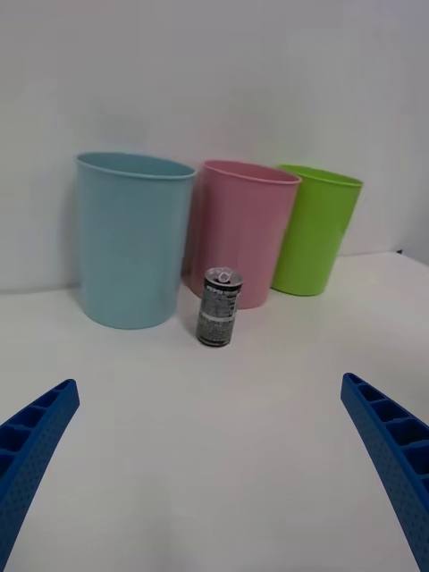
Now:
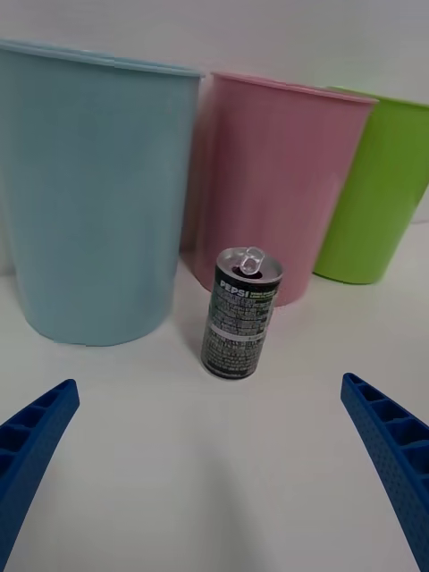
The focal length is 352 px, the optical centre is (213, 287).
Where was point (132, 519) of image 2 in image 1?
[162, 401]
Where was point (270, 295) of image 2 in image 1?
[235, 293]
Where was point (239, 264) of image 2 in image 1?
[218, 277]
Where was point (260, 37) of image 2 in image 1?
[232, 138]
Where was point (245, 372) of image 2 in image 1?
[223, 342]
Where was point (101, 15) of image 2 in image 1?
[137, 133]
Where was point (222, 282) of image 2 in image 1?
[207, 286]
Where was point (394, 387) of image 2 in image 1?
[314, 353]
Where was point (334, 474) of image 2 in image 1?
[269, 388]
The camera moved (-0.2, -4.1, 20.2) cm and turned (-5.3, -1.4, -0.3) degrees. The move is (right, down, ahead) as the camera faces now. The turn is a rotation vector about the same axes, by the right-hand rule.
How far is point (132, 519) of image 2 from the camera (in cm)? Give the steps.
Same point in image 1: (162, 401)
Lens distortion: small
Without the rotation = (162, 401) rotated by (5.3, 1.4, 0.3) degrees = (171, 365)
Parallax in y = 365 − 519 = -154 px
Pixels from centre = 365 − 287 = 78 px
Depth = (focal length × move down − pixels from centre × move ahead) ÷ parallax = (352 × (-4.1) − 78 × 20.2) ÷ (-154) = (-1443.2 − 1575.6) ÷ (-154) = -3018.8 ÷ (-154) = 19.6 cm
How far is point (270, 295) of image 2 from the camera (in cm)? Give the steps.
Same point in image 1: (235, 293)
Lens distortion: small
Without the rotation = (235, 293) rotated by (5.3, 1.4, 0.3) degrees = (244, 261)
Parallax in y = 261 − 295 = -34 px
Pixels from centre = 261 − 287 = -26 px
Depth = (focal length × move down − pixels from centre × move ahead) ÷ parallax = (352 × (-4.1) − (-26) × 20.2) ÷ (-34) = (-1443.2 − (-525.2)) ÷ (-34) = -918 ÷ (-34) = 27.0 cm
